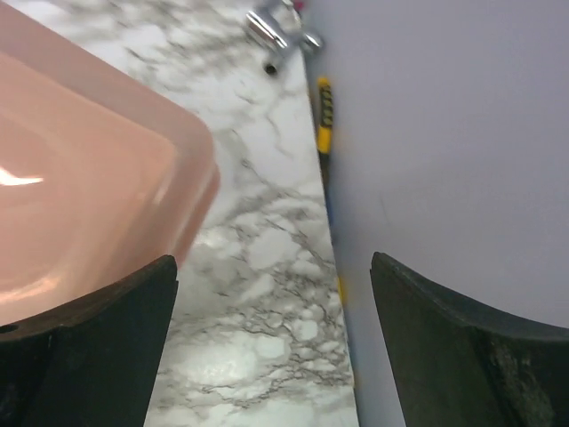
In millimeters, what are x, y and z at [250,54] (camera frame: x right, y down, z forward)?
(-40, -175, 378)

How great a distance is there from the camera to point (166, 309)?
0.13 meters

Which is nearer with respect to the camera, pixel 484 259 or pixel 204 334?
pixel 484 259

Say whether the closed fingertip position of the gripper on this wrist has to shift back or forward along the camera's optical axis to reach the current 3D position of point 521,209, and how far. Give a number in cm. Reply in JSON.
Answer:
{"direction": "forward", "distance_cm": 5.0}

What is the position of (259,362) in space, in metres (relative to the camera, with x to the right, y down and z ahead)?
(-0.029, 0.151, 0.357)

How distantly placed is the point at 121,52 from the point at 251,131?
0.477 ft

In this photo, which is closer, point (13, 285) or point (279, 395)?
point (13, 285)

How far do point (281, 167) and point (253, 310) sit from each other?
15.3cm

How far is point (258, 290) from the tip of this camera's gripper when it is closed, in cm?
22.2

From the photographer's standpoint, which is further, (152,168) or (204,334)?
(204,334)

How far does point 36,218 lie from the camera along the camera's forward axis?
0.29 metres

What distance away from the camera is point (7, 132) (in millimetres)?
281

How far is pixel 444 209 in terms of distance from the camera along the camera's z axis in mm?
254

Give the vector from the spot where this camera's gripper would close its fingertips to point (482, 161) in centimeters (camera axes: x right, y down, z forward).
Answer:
(12.9, -5.4, 6.9)

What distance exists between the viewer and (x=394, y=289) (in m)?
0.12

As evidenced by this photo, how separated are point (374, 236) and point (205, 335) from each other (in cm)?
19.3

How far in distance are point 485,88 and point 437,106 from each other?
0.129 ft

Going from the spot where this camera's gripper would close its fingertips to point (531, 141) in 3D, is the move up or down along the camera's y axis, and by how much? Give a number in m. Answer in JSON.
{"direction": "up", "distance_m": 0.060}

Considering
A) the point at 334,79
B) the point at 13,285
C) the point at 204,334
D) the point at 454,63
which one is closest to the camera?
the point at 454,63

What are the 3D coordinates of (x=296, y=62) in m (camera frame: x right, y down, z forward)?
(0.011, -0.172, 0.393)

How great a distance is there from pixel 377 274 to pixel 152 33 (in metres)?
0.34

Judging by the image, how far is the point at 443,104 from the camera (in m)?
0.24

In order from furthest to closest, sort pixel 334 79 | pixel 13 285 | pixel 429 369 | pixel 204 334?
pixel 334 79, pixel 204 334, pixel 13 285, pixel 429 369

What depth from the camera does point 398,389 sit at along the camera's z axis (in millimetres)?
115

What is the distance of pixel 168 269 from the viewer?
137 millimetres

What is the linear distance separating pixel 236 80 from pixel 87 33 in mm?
146

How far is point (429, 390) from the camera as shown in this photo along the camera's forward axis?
8.9 cm
